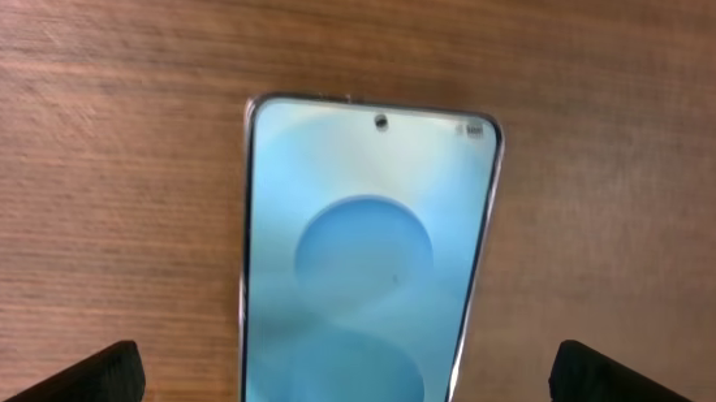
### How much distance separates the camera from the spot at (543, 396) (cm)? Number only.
15.8

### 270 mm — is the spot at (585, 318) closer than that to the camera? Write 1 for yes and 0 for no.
1

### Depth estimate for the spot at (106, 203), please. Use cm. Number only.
11.8

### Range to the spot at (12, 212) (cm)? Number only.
11.6

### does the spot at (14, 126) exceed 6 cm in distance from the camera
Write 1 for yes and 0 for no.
1

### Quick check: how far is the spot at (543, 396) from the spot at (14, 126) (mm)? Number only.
193

